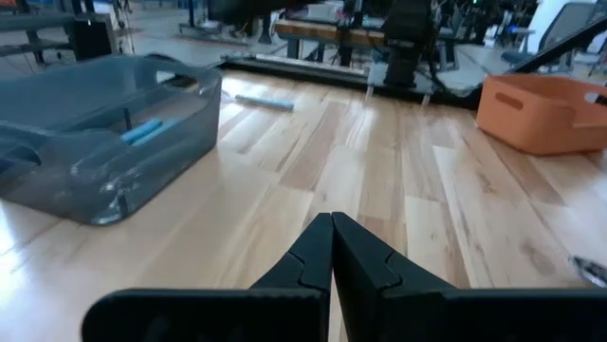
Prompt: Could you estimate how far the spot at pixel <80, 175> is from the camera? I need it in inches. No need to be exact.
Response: It's roughly 8 inches from the lens.

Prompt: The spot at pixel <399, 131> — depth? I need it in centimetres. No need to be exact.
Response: The depth is 46 centimetres.

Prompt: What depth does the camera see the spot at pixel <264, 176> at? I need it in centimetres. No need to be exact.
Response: Its depth is about 32 centimetres.

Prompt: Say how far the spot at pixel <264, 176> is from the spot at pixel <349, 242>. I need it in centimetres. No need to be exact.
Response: Best guess: 24 centimetres.

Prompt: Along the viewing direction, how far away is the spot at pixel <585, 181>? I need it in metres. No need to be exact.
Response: Depth: 0.38 metres.

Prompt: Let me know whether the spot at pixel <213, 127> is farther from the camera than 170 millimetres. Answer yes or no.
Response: yes

